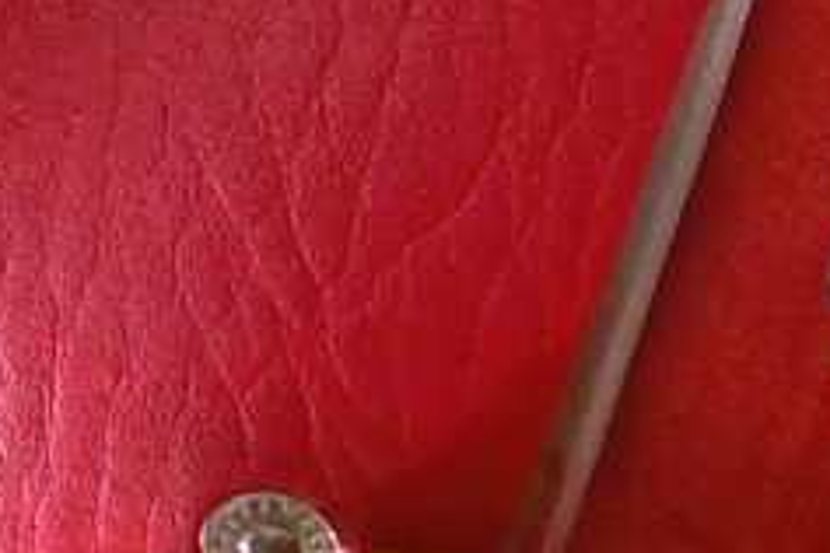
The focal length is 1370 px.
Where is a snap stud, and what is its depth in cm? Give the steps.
Location: (267, 551)
Endpoints: (201, 549), (344, 549)
Size in pixels = 344 - 201 = 143 px
Actual size ~ 1.0 cm
Depth = focal length * actual size / size in pixels = 1370 * 1.0 / 143 = 9.6 cm
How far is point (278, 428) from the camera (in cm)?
9.5
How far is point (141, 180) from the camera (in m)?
0.10
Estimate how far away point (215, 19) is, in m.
0.09
